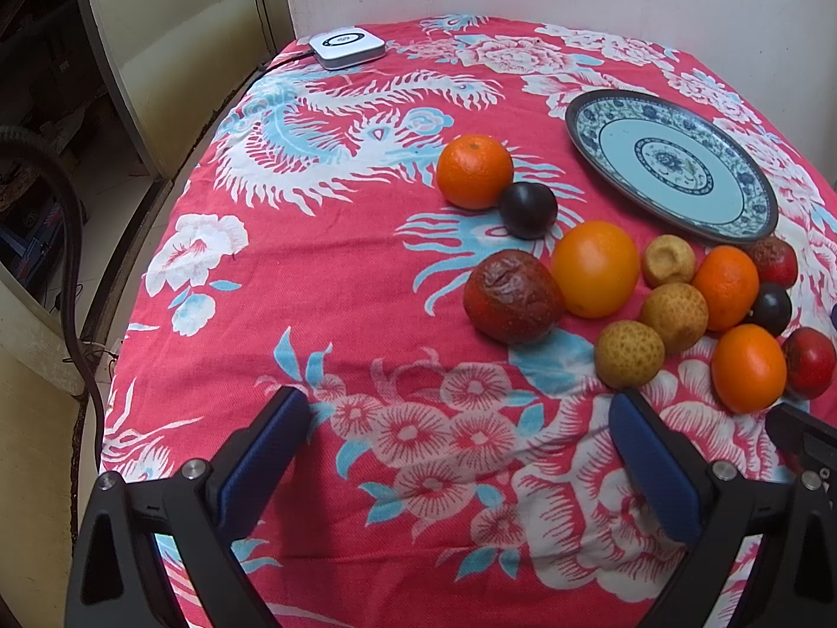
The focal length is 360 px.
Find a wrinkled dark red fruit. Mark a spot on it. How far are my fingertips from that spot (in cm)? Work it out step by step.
Where the fingertips would meet: at (456, 383), depth ~ 13.1 cm
Wrinkled dark red fruit: at (513, 301), depth ~ 10.8 cm
Ahead = object depth - fingertip depth = 10.8 - 13.1 = -2.3 cm
Right of the fingertips ~ 1.7 cm
Down from the fingertips ~ -3.1 cm
Distance = sqrt(ahead**2 + right**2 + down**2) = sqrt((-2.3)**2 + 1.7**2 + (-3.1)**2) = 4.2 cm
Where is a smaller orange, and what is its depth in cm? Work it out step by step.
Pixel: (474, 165)
Edge pixels: (436, 172), (513, 172)
Apparent span = 513 - 436 = 77 px
Real span ~ 3.3 cm
Depth = focal length * real span / apparent span = 360 * 3.3 / 77 = 15.4 cm
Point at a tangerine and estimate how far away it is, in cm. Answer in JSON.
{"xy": [727, 277], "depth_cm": 10.7}
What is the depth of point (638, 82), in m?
0.272
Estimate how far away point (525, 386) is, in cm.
11.6
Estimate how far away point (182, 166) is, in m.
1.141
